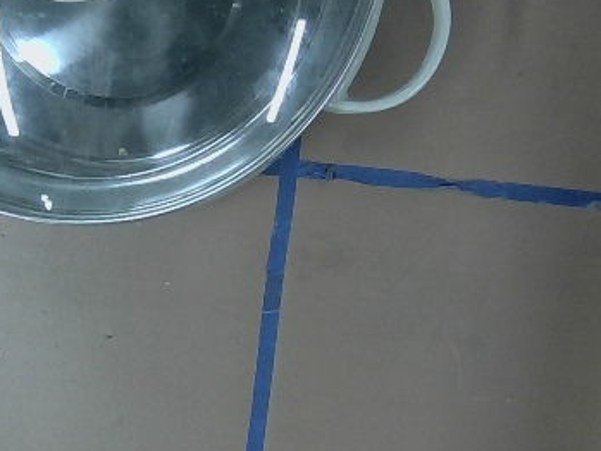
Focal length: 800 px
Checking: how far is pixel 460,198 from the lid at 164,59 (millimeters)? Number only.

185

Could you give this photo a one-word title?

Cookware

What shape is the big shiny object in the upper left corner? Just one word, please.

Round

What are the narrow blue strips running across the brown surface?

Strips of blue tape

